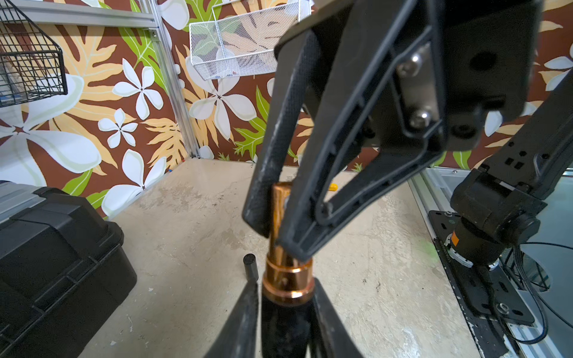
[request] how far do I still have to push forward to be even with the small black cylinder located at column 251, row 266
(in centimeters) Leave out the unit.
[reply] 16.0
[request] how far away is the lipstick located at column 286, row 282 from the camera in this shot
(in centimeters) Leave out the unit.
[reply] 6.7
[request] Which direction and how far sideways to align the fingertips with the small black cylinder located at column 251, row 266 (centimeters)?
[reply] 5.3 to the left
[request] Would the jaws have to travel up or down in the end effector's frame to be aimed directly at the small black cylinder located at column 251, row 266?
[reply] down
